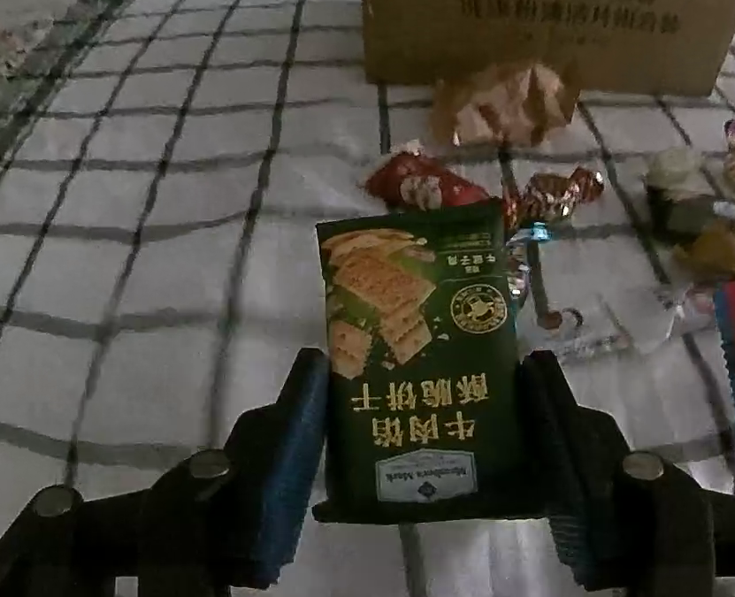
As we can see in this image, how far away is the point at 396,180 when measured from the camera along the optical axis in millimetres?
228

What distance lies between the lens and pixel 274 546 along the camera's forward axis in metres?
0.07

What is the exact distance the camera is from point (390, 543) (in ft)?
0.50

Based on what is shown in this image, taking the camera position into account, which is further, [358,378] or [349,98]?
[349,98]

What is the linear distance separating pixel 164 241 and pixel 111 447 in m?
0.10

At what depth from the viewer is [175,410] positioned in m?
0.18

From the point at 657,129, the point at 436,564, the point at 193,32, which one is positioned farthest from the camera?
the point at 193,32

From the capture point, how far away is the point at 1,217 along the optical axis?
24.7 centimetres

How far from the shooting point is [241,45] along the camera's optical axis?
341 millimetres

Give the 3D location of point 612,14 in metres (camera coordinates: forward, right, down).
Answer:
(0.246, 0.133, -0.153)

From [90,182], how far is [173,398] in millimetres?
144

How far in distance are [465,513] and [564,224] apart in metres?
0.16

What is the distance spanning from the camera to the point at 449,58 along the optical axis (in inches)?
10.99

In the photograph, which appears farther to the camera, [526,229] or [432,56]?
[432,56]

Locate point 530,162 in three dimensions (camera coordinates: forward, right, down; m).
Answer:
(0.253, 0.080, -0.066)

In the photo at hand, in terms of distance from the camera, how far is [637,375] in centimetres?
17.8

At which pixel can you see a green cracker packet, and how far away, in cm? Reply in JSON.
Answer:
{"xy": [415, 359], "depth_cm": 11.9}

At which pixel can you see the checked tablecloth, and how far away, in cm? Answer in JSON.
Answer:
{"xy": [77, 244], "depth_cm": 23.2}

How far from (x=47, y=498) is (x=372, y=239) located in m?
0.10
